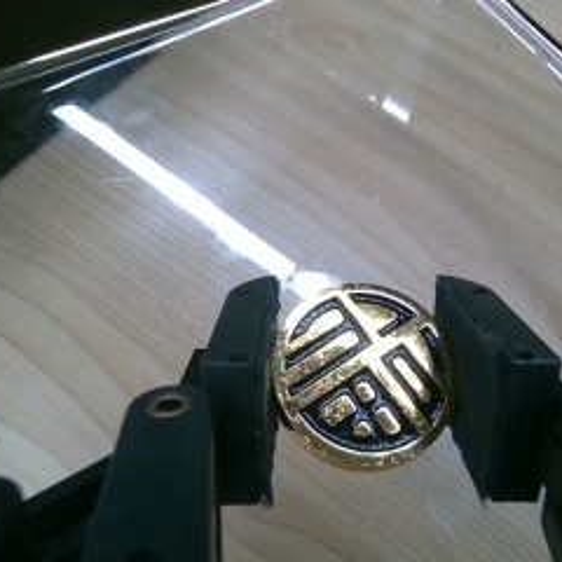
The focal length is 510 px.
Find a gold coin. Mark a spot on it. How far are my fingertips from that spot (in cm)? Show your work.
Where the fingertips would meet: at (353, 310), depth ≈ 11.2 cm
Gold coin: at (359, 368), depth ≈ 9.0 cm
Forward = object depth - fingertip depth = 9.0 - 11.2 = -2.2 cm
Right of the fingertips ≈ -0.1 cm
Down from the fingertips ≈ 0.9 cm
Straight-line distance = √(forward² + right² + down²) = √((-2.2)² + (-0.1)² + 0.9²) = 2.4 cm
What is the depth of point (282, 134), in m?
0.210
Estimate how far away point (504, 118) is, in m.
0.222
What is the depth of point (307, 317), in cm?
9.5
